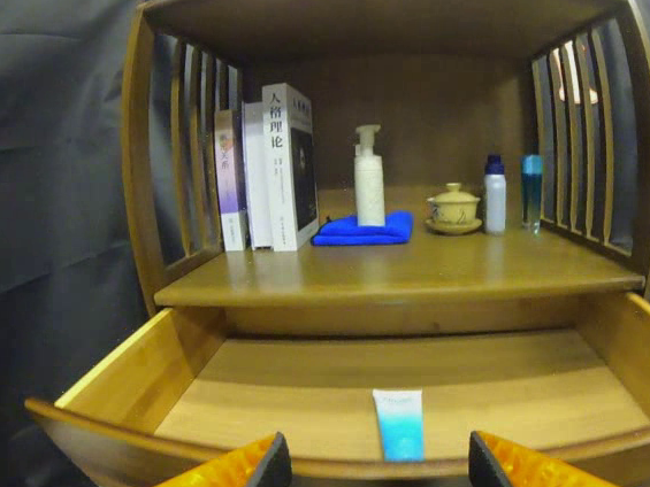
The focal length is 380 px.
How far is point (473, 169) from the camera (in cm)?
64.0
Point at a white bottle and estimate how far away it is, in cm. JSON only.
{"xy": [368, 163], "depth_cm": 54.0}
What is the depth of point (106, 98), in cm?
73.6
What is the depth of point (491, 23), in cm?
38.8
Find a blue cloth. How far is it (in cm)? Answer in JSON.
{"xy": [343, 232], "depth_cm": 53.5}
